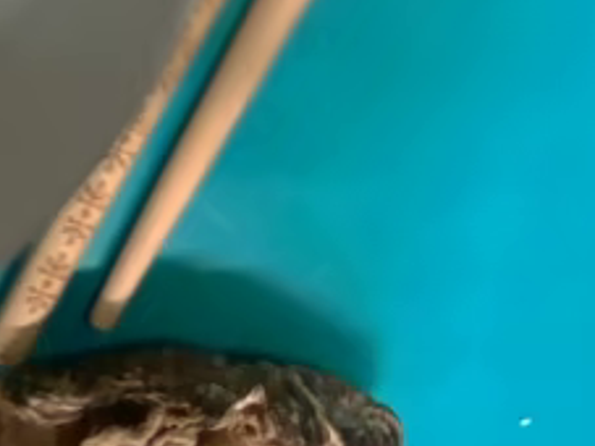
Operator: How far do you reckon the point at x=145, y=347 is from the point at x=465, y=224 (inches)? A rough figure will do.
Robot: 2
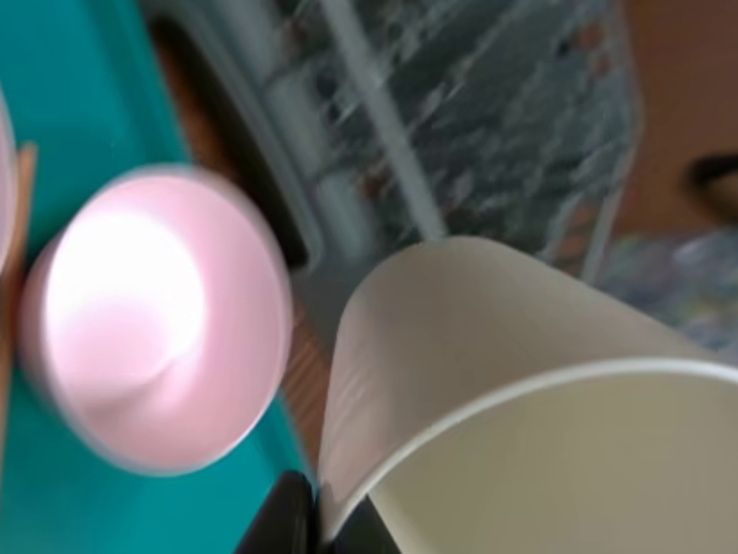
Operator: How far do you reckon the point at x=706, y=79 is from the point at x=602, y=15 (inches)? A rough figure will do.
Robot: 7
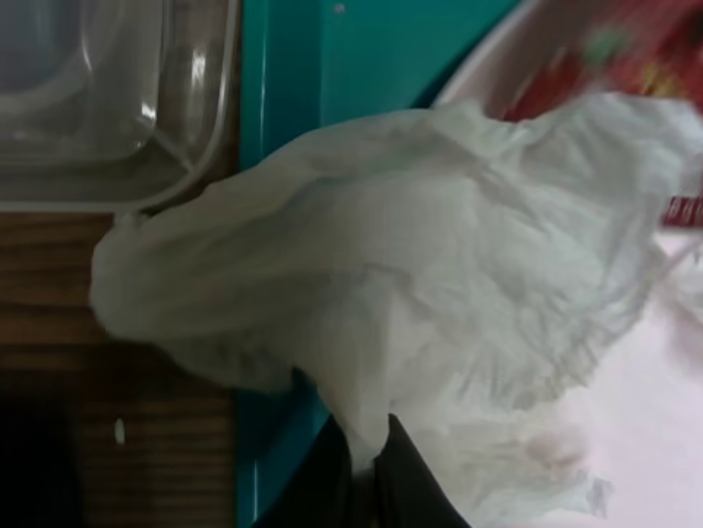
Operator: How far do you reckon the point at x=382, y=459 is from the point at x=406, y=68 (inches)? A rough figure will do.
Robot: 3
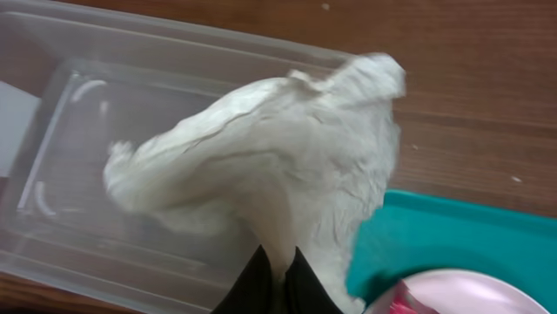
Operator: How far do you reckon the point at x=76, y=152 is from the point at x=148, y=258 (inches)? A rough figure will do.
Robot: 5
